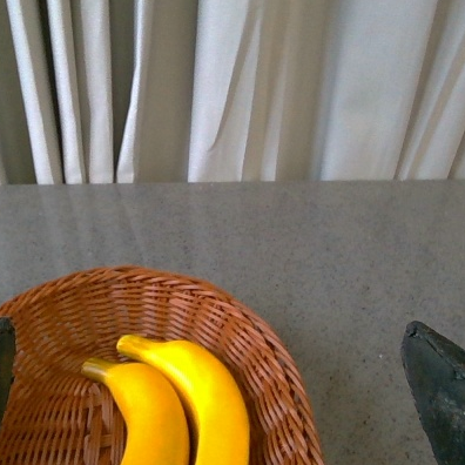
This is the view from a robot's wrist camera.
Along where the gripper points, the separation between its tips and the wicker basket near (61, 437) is 0.130 metres.
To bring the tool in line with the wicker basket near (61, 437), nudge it left.
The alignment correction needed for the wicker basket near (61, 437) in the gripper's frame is 0.084 metres to the left and 0.217 metres down.
